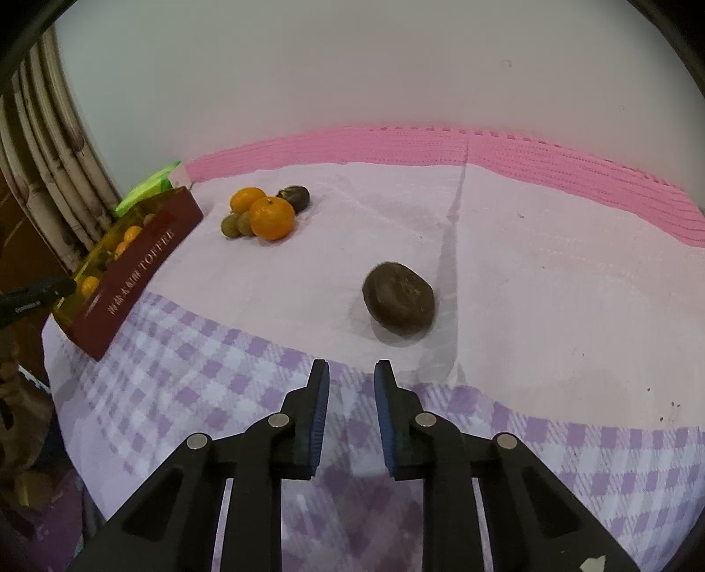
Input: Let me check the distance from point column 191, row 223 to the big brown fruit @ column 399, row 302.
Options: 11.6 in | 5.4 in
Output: 11.6 in
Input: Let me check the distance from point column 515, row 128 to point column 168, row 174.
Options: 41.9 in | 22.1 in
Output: 22.1 in
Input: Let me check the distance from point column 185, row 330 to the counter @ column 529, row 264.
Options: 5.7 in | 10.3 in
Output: 10.3 in
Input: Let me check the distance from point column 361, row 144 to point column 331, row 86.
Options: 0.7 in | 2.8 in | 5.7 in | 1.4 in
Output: 5.7 in
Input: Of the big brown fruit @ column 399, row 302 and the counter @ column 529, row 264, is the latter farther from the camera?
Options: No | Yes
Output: Yes
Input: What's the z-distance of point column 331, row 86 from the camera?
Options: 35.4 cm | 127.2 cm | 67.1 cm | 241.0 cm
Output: 35.4 cm
